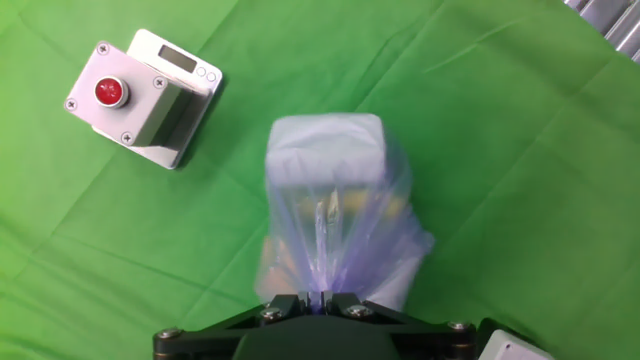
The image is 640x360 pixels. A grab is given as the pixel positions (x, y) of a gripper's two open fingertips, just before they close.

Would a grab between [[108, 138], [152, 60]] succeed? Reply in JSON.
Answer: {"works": true}

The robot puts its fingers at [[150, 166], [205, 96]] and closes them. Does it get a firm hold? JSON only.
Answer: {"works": false, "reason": "misses"}

